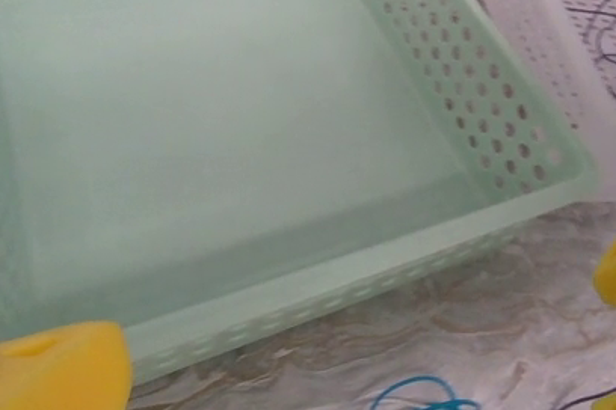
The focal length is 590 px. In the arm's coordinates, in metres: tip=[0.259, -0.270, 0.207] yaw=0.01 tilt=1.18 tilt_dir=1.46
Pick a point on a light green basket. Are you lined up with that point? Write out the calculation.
Light green basket: at (234, 109)
Where the gripper would land if it went straight down: below the picture
Error right in the picture: about -0.048 m
Error up in the picture: about 0.202 m
Picture right, in the arm's axes = (cos(yaw), sin(yaw)) = (cos(0.01), sin(0.01)) = (1.000, 0.010)
Picture up, in the arm's axes = (-sin(yaw), cos(yaw)) = (-0.010, 1.000)
Move = error right * picture right + error up * picture up = -0.048 * (1.000, 0.010) + 0.202 * (-0.010, 1.000) = (-0.050, 0.202) m
Goal = tip + move = (0.259, -0.270) + (-0.050, 0.202) = (0.209, -0.068) m
Distance to move = sqrt((-0.050)^2 + 0.202^2) = 0.208 m
Lined up (within 0.02 m)? 0.208 >= 0.02, so no
